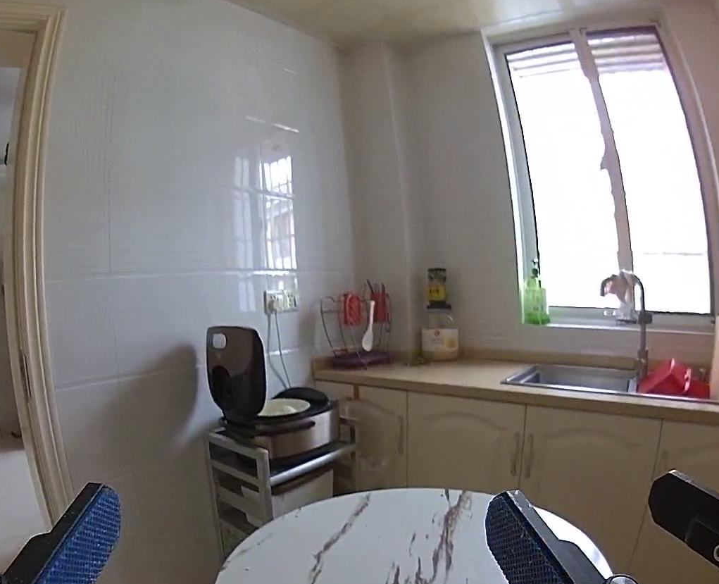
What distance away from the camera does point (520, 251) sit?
5.893 feet

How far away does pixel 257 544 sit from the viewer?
0.562 meters

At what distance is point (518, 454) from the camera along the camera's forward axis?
1201 millimetres

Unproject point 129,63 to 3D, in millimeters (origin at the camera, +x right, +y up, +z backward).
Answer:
(-738, 831, -1251)

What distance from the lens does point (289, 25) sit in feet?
6.065

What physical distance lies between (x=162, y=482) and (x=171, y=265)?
2.337ft

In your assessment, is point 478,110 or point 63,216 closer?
point 63,216

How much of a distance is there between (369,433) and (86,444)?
0.957 metres

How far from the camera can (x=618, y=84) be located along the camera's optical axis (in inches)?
59.57

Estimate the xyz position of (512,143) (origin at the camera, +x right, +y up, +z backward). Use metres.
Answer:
(0.687, 0.674, -1.838)

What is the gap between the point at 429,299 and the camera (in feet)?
6.260

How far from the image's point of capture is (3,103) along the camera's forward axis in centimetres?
253.0

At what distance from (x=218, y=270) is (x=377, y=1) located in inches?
57.45

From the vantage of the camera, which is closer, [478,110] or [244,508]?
[244,508]

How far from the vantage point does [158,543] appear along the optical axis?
1.196 meters

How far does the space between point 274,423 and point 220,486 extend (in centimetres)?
30.7

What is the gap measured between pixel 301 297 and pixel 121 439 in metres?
0.887

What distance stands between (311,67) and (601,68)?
131.5 cm

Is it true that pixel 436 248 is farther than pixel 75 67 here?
Yes

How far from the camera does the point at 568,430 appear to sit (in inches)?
43.74

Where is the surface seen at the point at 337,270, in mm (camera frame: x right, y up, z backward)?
(-94, 95, -1958)

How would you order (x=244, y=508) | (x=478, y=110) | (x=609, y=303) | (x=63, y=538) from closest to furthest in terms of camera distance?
(x=63, y=538) → (x=244, y=508) → (x=609, y=303) → (x=478, y=110)

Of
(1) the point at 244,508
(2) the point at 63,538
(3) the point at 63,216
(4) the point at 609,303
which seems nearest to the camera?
(2) the point at 63,538
